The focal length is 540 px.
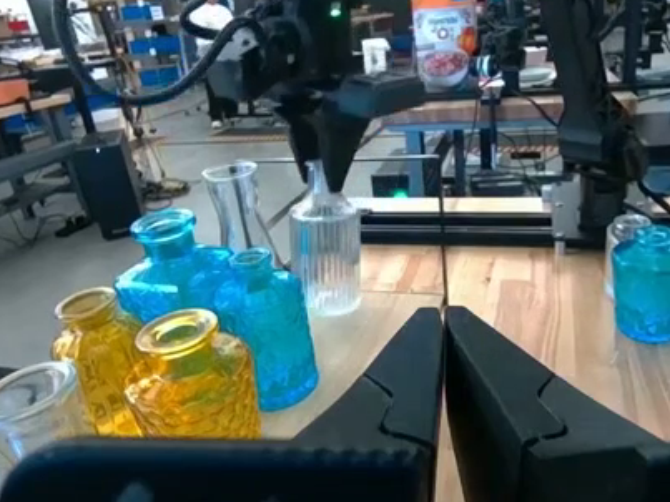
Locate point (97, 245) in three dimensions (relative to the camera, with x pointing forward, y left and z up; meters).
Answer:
(3.407, 1.413, 0.037)

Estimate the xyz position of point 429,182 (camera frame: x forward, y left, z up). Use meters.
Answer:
(1.817, -0.326, 0.236)

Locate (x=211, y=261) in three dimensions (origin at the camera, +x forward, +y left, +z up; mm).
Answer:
(415, 90, -8)

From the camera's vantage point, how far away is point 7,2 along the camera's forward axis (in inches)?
161.63

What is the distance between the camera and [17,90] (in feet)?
11.623

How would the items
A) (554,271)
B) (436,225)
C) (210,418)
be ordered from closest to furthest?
(210,418) < (554,271) < (436,225)

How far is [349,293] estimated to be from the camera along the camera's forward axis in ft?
1.638

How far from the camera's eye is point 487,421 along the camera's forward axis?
71mm

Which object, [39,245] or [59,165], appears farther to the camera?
[59,165]

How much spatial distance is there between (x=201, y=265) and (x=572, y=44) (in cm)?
41.3

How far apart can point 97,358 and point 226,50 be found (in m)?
0.207

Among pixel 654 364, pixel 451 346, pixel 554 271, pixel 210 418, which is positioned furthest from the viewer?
pixel 554 271

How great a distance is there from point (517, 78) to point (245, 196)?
1465mm

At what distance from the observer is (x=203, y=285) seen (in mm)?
394

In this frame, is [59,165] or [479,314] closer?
[479,314]

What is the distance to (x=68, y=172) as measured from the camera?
12.015 ft

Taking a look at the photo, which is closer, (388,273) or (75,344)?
(75,344)

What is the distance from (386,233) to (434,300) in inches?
8.46

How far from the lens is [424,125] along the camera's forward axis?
1758 millimetres

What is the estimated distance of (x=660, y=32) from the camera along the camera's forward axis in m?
1.820

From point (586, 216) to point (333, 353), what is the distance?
0.388m

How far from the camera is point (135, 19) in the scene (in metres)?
5.004

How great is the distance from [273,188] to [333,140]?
3.453 metres
